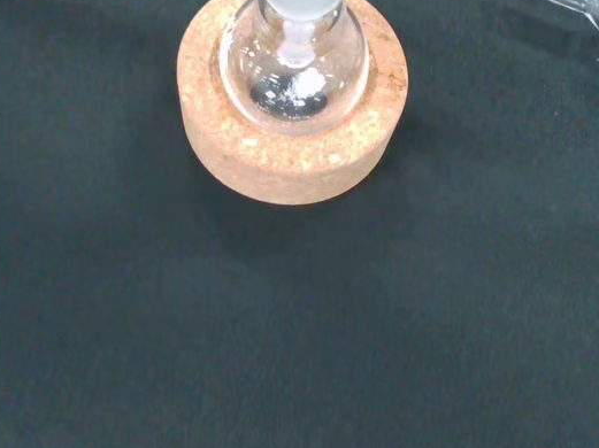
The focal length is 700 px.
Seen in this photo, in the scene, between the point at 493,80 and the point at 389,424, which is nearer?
the point at 389,424

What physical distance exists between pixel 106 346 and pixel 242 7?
0.120 metres

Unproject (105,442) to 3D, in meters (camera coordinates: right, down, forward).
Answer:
(-0.060, 0.067, 0.219)

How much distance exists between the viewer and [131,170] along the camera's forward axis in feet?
0.822

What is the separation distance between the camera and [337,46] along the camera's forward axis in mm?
219

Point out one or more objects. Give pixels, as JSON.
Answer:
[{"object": "small clear round-bottom flask", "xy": [293, 70]}]

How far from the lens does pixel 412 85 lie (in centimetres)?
27.5

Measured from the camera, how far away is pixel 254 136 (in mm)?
228

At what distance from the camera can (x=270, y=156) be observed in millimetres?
228

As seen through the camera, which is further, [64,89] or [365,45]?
[64,89]

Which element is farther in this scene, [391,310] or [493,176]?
[493,176]

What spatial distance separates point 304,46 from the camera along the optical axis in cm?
21.2

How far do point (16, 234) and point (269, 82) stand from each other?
10.0cm

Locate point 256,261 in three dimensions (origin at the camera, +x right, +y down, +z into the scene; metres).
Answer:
(-0.015, 0.013, 0.244)

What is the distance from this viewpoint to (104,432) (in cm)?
22.0

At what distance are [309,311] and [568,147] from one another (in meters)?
0.121

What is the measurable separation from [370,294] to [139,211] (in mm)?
86

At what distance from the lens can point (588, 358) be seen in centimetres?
24.3
